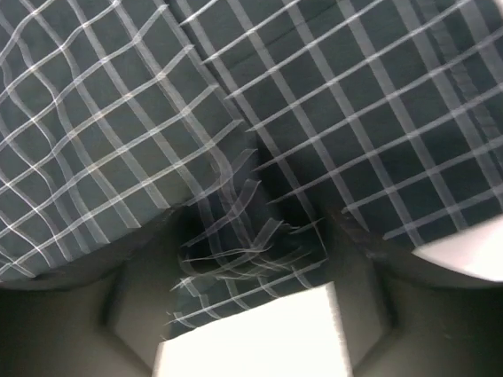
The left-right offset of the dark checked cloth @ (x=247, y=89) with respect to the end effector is 0.2 cm left.
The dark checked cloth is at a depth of 14.9 cm.
